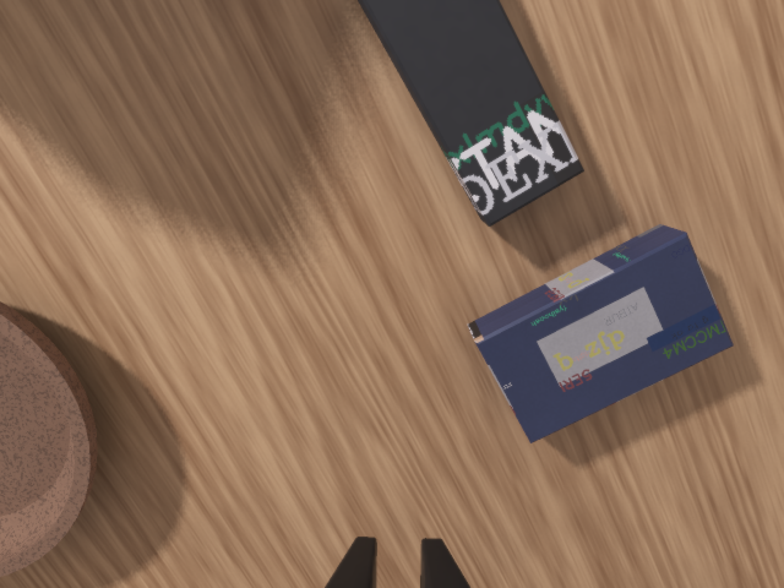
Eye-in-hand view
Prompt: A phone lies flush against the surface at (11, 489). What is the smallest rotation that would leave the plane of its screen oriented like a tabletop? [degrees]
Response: 0

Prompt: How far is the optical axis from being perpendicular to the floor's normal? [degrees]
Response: 74

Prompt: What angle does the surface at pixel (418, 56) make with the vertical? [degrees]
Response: 90

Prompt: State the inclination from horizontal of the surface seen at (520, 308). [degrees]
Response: 90

